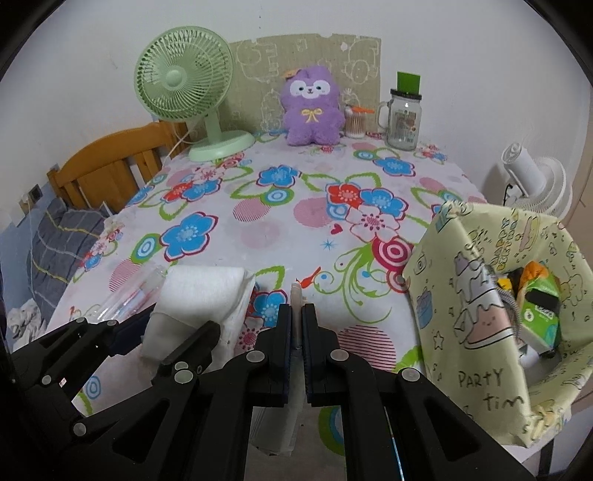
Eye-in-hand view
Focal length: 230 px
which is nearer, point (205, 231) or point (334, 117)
point (205, 231)
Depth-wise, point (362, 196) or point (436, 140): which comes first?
point (362, 196)
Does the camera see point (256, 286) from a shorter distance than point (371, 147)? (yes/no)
yes
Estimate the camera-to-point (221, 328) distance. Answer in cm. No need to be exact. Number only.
14
